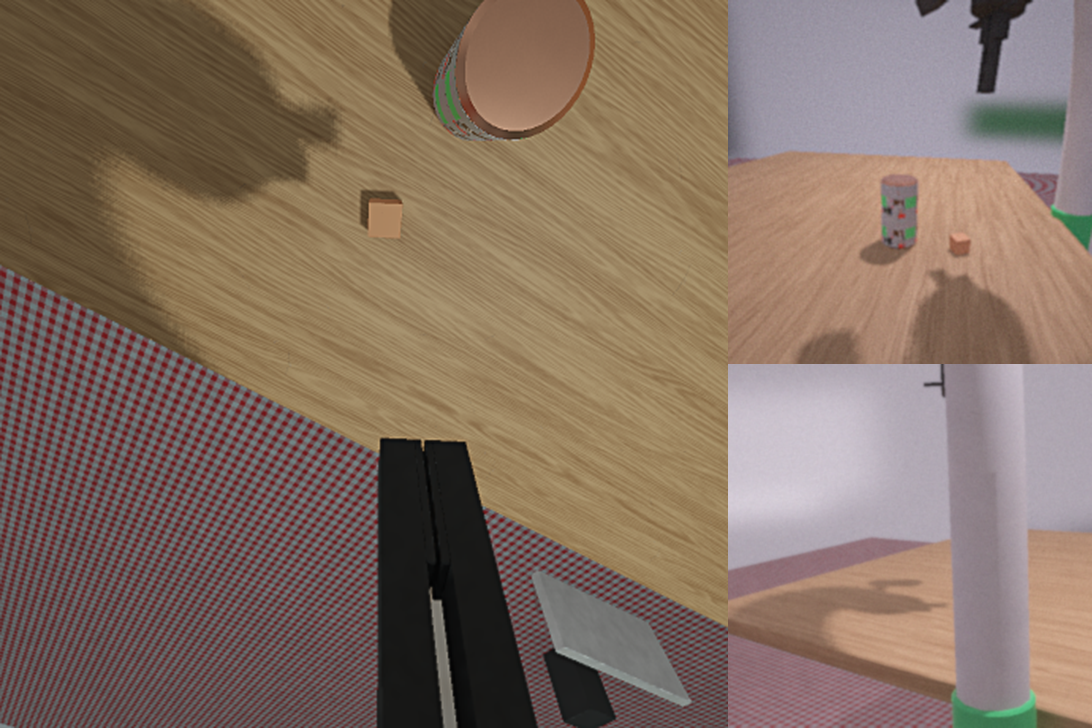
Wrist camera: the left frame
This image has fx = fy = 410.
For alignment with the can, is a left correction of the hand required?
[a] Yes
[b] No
b
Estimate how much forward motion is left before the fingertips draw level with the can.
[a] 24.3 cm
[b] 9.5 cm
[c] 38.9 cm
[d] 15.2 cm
d
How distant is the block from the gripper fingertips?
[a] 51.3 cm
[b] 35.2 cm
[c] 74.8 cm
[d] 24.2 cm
d
